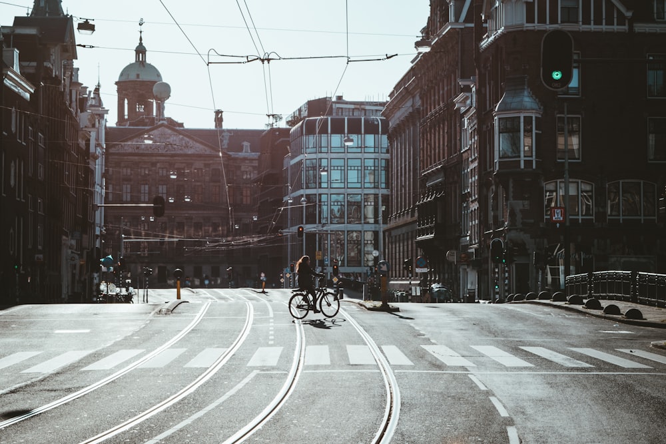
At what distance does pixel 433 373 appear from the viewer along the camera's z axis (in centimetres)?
1742

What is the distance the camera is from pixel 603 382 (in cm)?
1620

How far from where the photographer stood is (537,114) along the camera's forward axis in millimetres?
56625

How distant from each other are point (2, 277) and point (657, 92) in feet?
116

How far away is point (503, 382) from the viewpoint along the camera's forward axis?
1611cm

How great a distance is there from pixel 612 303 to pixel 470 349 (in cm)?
1572

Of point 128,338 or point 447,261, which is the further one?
point 447,261

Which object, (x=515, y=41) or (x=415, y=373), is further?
(x=515, y=41)

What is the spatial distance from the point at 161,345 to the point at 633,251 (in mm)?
38956

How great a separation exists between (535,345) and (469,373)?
589 centimetres

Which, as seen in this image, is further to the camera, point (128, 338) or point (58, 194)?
point (58, 194)

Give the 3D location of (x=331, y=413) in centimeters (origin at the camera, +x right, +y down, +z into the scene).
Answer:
(-2, 232, 1298)

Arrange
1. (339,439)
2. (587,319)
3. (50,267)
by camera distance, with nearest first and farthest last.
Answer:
1. (339,439)
2. (587,319)
3. (50,267)

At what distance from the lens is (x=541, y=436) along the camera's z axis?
11.4 metres

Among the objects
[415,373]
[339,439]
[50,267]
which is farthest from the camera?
[50,267]

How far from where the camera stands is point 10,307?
38188 mm

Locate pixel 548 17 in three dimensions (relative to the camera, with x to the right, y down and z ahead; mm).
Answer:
(11593, -11002, 57719)

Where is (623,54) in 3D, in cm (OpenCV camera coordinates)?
(1564, -903, 5772)

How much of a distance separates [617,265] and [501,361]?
39.5 meters

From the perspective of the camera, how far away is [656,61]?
21859 mm

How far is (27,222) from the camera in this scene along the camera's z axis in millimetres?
62125

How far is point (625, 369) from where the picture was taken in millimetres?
18078

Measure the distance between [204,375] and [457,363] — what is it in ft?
15.0
